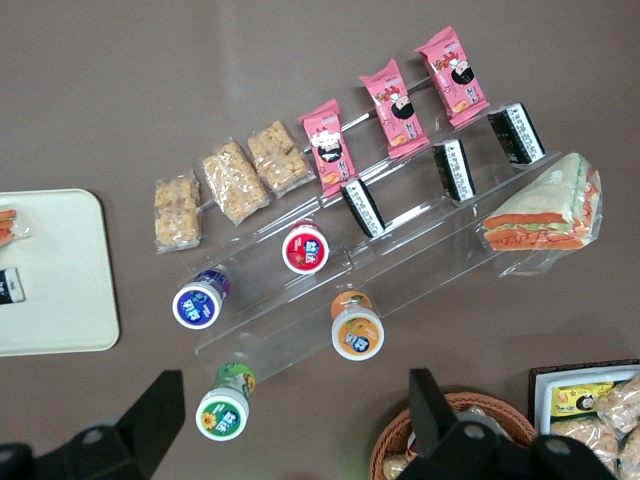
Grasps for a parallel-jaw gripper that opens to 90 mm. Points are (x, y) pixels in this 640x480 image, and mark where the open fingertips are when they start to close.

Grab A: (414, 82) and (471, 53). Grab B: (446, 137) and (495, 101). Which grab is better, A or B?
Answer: A

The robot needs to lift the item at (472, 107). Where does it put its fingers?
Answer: [[423, 99], [473, 62]]

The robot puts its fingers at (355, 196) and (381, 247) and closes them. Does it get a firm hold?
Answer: No

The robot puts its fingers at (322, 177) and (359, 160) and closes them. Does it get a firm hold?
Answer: No

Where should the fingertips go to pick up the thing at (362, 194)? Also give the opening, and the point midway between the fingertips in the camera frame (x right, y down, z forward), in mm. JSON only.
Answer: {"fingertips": [[344, 217], [379, 198]], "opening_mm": 51, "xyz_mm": [48, -42, 499]}

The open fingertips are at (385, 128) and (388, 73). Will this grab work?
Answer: No

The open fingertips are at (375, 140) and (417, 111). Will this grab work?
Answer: Yes

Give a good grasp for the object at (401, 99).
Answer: [[365, 132], [420, 103]]

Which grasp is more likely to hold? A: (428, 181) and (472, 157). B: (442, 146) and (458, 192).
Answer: A

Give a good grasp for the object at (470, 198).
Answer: [[427, 185], [477, 167]]

